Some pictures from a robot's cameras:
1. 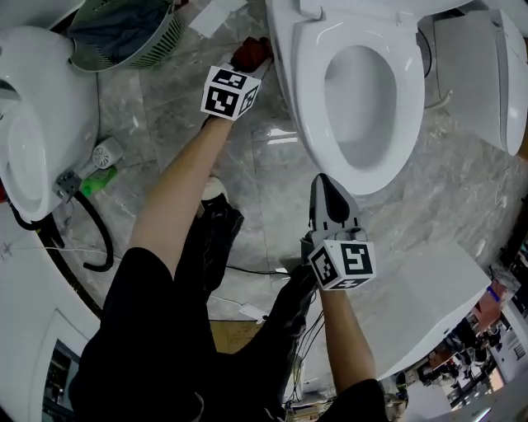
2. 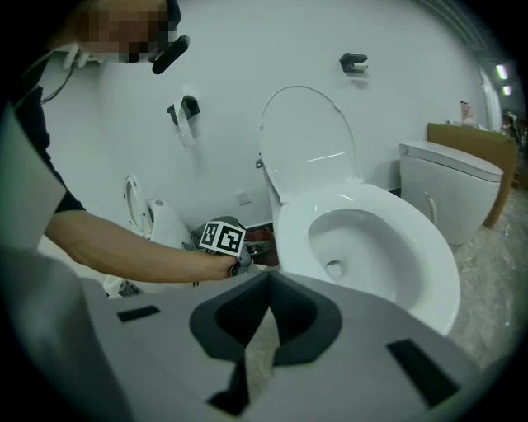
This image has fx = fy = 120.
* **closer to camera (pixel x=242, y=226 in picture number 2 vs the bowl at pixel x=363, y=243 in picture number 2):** The bowl at pixel x=363, y=243 in picture number 2.
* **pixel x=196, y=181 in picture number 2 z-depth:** 831 mm.
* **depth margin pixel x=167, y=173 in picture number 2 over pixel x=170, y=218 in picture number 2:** 146 mm.
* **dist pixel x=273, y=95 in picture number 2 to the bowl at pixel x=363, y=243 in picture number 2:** 626 mm.
